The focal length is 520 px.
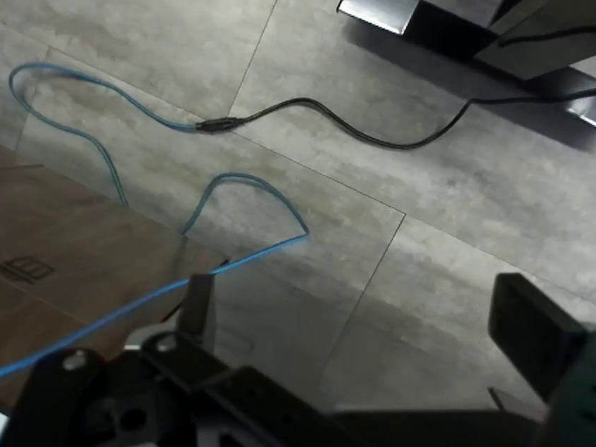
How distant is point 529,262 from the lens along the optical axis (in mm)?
1122

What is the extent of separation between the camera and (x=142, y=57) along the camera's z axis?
1.138m

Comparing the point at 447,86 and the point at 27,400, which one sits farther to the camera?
the point at 447,86

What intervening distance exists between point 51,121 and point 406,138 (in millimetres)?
815

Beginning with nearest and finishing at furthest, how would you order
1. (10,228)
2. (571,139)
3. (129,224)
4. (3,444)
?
1. (3,444)
2. (10,228)
3. (129,224)
4. (571,139)

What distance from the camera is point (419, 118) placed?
1106 millimetres

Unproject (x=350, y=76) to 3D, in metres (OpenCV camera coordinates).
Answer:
(0.110, -0.311, 1.104)

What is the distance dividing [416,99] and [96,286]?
29.27 inches

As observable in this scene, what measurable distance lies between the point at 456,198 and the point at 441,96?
21.3 centimetres

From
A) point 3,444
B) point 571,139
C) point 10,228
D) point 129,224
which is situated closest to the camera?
point 3,444

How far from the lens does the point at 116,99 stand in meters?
1.159

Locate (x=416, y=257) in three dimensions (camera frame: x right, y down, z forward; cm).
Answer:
(25.5, 7.3, 113.9)

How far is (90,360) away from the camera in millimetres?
105

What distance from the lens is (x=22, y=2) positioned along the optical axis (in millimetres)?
1147

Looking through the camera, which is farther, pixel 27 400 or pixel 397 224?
pixel 397 224

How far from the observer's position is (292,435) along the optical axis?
81 mm

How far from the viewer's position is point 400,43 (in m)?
1.088

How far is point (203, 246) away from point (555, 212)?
73.4 centimetres

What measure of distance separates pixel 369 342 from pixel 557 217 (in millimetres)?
468

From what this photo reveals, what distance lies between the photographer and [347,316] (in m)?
1.165

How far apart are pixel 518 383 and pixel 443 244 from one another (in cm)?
34.0

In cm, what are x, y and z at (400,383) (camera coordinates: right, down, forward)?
(22.5, 35.5, 116.1)

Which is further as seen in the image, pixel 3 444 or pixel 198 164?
pixel 198 164
